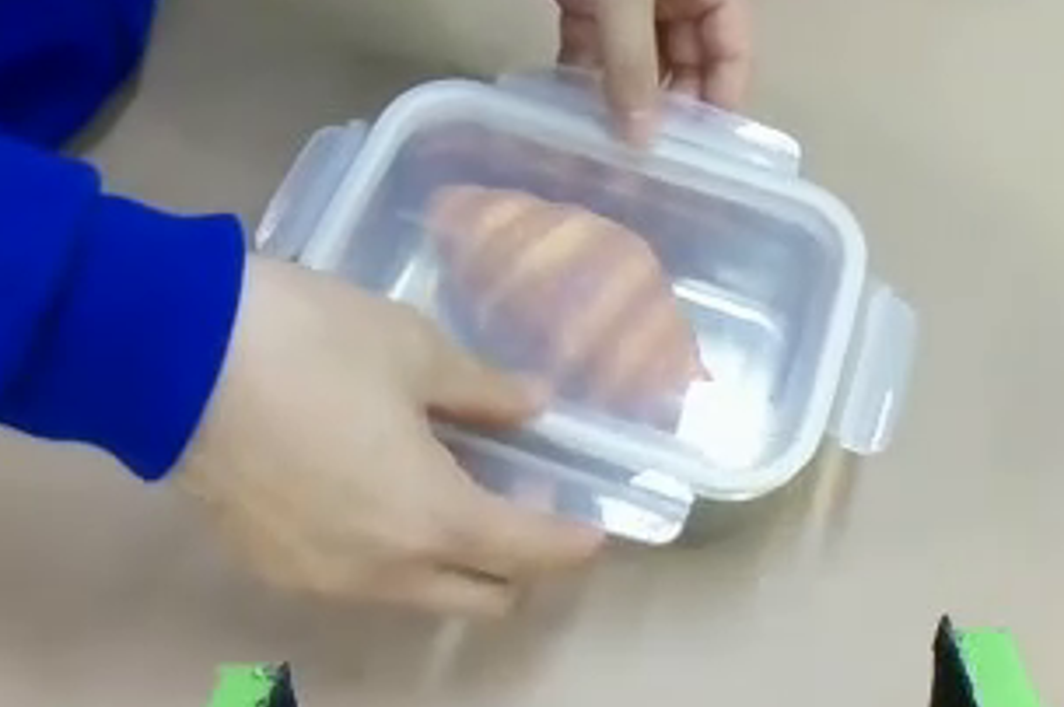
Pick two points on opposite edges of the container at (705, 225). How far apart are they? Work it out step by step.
Real size ≈ 20.3 cm
Edges: (425, 89), (794, 477)
Size in the image = √((794 − 425)² + (477 − 89)²) = 535 px
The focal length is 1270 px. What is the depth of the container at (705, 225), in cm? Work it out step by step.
Depth = focal length × real size ÷ size in the image = 1270 × 20.3 ÷ 535 = 48.2 cm
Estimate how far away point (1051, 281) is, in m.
0.547
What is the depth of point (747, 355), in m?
0.496
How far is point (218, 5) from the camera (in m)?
0.591
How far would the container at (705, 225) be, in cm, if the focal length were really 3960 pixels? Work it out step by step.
Depth = focal length × real size ÷ size in the image = 3960 × 20.3 ÷ 535 = 150.3 cm
